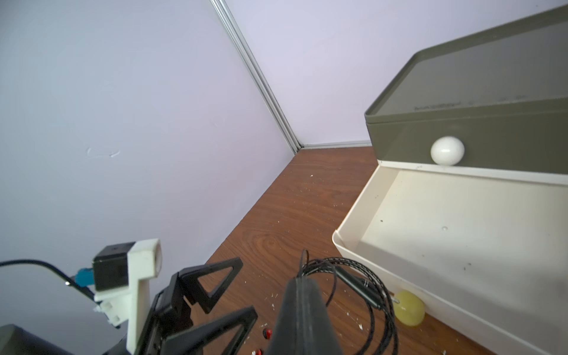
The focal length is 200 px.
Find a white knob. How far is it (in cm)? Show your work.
Position in the image: (446, 152)
Endpoints: (447, 136), (447, 165)
Size in pixels = 165 - 136 = 29 px
True size: about 2.9 cm
Depth = focal length * true size / size in pixels = 200 * 2.9 / 29 = 20.0 cm
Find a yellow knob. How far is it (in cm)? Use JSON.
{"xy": [409, 308], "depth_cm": 19.2}
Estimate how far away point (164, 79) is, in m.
0.537
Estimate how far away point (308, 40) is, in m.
0.526
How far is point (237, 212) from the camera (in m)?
0.708
